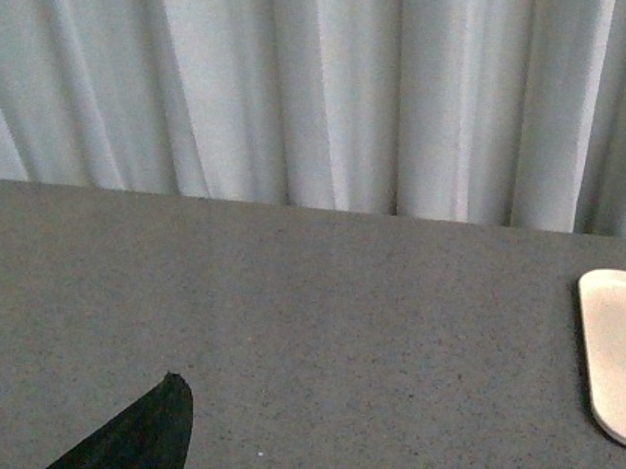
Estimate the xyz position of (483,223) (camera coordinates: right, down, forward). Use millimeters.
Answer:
(204, -13, 706)

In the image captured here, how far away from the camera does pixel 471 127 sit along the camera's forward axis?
63.8 centimetres

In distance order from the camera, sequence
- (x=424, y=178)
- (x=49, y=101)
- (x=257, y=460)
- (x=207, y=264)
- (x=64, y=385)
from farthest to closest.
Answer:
(x=49, y=101) → (x=424, y=178) → (x=207, y=264) → (x=64, y=385) → (x=257, y=460)

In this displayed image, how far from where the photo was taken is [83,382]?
46.1 centimetres

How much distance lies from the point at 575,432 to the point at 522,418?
3.6cm

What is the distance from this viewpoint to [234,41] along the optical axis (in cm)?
66.1

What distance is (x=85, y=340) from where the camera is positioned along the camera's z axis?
0.51m

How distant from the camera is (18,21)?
0.69m

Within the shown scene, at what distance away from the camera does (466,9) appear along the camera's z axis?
1.846 feet

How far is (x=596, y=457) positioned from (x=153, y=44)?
1.879 ft

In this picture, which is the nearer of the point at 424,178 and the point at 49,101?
the point at 424,178

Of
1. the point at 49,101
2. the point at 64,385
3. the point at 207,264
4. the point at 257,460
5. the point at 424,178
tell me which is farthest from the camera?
the point at 49,101

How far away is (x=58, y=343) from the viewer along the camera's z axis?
508mm

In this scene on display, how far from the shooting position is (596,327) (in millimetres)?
489

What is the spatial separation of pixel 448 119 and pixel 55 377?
43.2 centimetres

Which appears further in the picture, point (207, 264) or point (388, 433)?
point (207, 264)

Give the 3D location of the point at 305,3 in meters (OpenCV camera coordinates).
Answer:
(-0.006, -0.220, 0.591)

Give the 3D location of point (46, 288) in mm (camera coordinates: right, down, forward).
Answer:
(-246, 51, 584)

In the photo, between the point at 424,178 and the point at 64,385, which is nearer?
the point at 64,385

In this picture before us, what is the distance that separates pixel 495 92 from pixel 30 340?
498 mm

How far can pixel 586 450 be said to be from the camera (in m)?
0.37

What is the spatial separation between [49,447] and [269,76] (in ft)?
1.40

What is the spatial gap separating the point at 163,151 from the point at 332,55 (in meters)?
0.25
